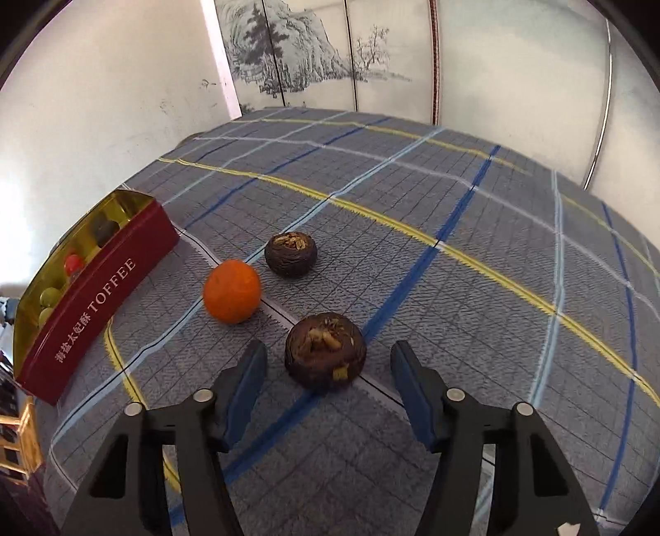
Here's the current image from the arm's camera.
Prompt: From this view, does the dark wrinkled fruit @ (289, 254) appear narrower than 0.02 meters?
Response: No

Prompt: Imagine sliding the orange fruit @ (232, 287) to where the dark wrinkled fruit @ (289, 254) is: how far left/right, up/down and forward/back does it go, by the camera's axes? Report lengths in m. No need to be exact.
Response: Right by 0.03 meters, then up by 0.02 meters, then forward by 0.02 meters

